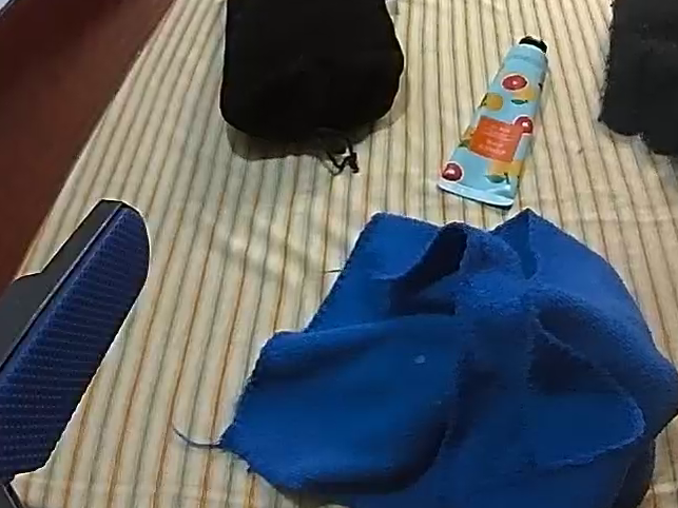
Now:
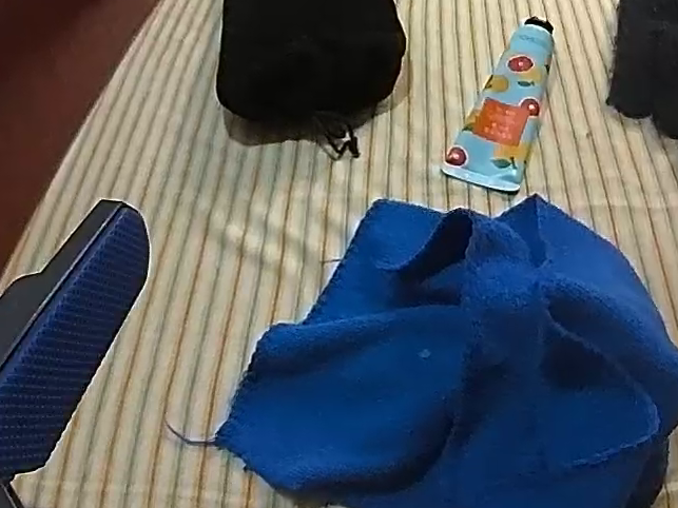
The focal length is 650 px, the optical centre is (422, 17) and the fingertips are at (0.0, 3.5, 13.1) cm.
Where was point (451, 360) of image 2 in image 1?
[446, 367]
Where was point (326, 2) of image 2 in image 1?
[326, 20]
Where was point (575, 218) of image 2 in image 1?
[565, 231]
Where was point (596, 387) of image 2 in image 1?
[583, 392]
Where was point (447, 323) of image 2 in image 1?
[441, 330]
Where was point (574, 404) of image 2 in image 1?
[562, 408]
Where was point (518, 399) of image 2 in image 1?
[509, 403]
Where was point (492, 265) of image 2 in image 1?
[485, 275]
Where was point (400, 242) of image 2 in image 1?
[397, 254]
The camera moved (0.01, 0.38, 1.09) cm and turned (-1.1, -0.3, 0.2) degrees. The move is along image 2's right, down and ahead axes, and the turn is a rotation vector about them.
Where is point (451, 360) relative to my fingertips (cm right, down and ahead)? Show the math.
Match in image 1: (446, 367)
Lens distortion: too large to triangulate
Depth ≈ 19.4 cm
Right of the camera ≈ 1.0 cm
Down from the camera ≈ 11.4 cm
Offset = (right, down, depth) - fingertips = (1.0, 11.4, 19.4) - (0.0, 3.5, 13.1) = (1.0, 7.9, 6.3) cm
Between the fingers? no
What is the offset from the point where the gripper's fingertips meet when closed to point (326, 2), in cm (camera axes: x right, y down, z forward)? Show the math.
Match in image 1: (326, 20)
Lens distortion: small
Corrected for the turn = (326, 20) rotated by (1.1, 0.3, -0.2) degrees = (329, 8)
Shift in y = 8 - 2 = 6 px, too small to triangulate
Depth ≈ 36.9 cm
Right of the camera = (x - centre x) * depth / focal length = (326 - 422) * 36.9 / 650 = -5.4 cm
Down from the camera = (y - centre y) * depth / focal length = (2 - 17) * 36.9 / 650 = -0.9 cm
Offset = (right, down, depth) - fingertips = (-5.4, -0.9, 36.9) - (0.0, 3.5, 13.1) = (-5.4, -4.4, 23.8) cm
Between the fingers? no
